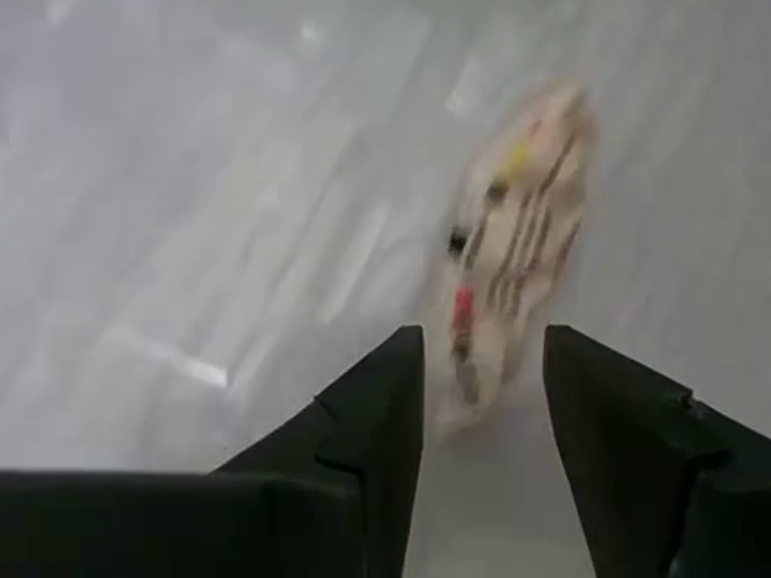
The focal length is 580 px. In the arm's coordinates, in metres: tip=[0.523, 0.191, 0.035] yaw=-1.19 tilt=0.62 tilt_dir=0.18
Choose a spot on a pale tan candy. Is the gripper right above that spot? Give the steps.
Pale tan candy: at (508, 228)
Going straight down, the gripper lands at: (465, 370)
Error right in the image ≈ 0.010 m
Error up in the image ≈ 0.033 m
Image right, in the arm's axes = (cos(yaw), sin(yaw)) = (cos(-1.19), sin(-1.19)) = (0.372, -0.928)
Image up, in the arm's axes = (-sin(yaw), cos(yaw)) = (0.928, 0.372)
Move = error right × image right + error up × image up = 0.010 × (0.372, -0.928) + 0.033 × (0.928, 0.372) = (0.034, 0.003) m
Target = tip + move = (0.523, 0.191) + (0.034, 0.003) = (0.557, 0.194) m
Length of the move = √(0.034² + 0.003²) = 0.034 m
Lined up (within 0.02 m)? 0.034 ≥ 0.02, so no
